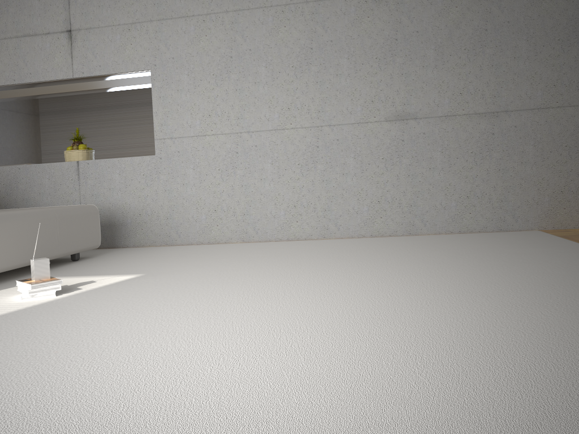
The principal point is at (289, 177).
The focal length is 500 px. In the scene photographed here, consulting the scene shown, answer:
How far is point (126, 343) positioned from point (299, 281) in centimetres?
129

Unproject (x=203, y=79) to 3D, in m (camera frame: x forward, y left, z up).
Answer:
(5.46, 0.94, 1.07)

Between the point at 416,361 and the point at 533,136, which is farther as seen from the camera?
the point at 533,136

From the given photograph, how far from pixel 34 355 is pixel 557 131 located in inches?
188

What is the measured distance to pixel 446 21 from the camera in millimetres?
5033

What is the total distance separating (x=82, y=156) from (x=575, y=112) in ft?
17.7

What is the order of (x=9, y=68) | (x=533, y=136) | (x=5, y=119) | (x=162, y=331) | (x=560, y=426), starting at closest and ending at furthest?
(x=560, y=426)
(x=162, y=331)
(x=533, y=136)
(x=9, y=68)
(x=5, y=119)

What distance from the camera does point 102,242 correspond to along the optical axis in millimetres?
5649

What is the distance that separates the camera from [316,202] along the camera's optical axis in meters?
5.25

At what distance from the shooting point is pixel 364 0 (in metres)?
5.17

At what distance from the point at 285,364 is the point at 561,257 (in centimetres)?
246

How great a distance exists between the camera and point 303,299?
2598 mm

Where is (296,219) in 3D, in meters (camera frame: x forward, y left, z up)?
(5.28, -0.07, -0.45)

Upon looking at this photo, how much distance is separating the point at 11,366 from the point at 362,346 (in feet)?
4.24

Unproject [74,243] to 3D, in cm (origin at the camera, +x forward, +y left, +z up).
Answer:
(455, 195, -61)

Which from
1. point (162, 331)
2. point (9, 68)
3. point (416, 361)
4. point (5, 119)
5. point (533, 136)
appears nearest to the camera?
point (416, 361)

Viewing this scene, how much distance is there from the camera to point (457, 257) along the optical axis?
3.58 metres

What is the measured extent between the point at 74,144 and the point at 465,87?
453 centimetres

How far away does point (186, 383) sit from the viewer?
1.57m

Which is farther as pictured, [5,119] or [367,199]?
[5,119]

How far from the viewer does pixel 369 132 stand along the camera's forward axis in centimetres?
516

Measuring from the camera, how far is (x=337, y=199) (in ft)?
17.1

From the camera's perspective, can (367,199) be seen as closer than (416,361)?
No
